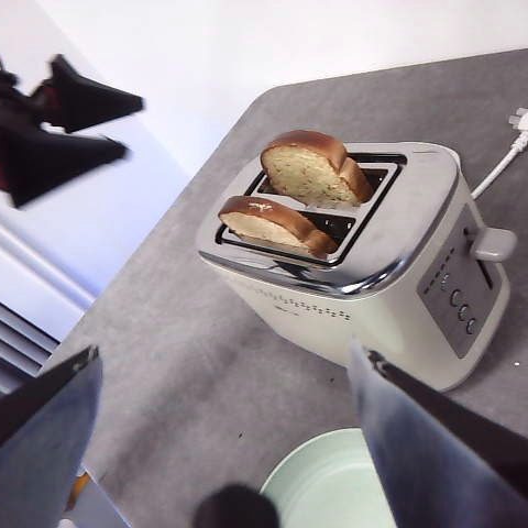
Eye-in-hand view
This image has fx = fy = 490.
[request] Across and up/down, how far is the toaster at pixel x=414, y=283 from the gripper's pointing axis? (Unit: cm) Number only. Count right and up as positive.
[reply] 13.4, -7.0
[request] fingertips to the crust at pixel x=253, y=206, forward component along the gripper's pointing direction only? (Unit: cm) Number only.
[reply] 28.1
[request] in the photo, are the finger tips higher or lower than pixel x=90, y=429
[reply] Higher.
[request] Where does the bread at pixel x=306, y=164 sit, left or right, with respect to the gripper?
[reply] right
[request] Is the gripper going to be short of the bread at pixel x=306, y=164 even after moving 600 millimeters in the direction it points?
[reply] No.
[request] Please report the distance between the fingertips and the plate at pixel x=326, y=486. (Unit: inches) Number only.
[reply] 15.3
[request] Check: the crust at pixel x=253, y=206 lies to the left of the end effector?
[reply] No.
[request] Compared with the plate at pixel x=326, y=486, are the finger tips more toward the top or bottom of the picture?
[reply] Top.
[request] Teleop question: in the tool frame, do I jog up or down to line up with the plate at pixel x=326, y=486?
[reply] down
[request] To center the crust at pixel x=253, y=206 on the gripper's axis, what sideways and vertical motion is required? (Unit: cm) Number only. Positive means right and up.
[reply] 2.1, -3.2
